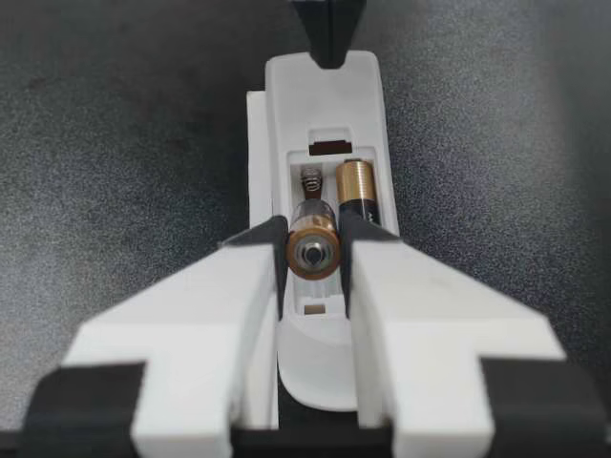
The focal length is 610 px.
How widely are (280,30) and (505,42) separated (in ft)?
0.333

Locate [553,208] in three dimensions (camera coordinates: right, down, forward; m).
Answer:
(0.098, -0.012, 0.238)

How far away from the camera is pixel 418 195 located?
241 mm

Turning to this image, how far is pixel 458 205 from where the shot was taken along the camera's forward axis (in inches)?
9.42

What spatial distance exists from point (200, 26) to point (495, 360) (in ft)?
0.832

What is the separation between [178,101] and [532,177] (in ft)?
0.496

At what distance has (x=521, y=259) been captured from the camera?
230 mm

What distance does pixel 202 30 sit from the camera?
279 millimetres

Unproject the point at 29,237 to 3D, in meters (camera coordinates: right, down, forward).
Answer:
(-0.106, 0.000, 0.236)

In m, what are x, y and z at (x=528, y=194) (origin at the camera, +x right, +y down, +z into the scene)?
(0.089, -0.017, 0.241)

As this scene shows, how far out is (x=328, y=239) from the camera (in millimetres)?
124

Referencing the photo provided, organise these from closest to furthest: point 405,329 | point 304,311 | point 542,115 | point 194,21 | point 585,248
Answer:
point 405,329
point 304,311
point 585,248
point 542,115
point 194,21

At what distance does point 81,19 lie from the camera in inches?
11.14

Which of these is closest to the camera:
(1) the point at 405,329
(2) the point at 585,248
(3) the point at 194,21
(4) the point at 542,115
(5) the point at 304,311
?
(1) the point at 405,329

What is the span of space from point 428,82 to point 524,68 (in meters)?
0.043

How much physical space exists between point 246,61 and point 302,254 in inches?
6.67

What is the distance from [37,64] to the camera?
273 millimetres

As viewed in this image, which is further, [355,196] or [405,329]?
[355,196]

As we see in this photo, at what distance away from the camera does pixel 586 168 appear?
24.5cm

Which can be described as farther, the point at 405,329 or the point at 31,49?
the point at 31,49

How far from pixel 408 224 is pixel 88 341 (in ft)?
0.600

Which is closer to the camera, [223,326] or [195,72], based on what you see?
[223,326]

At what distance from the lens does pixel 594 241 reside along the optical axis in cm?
23.2
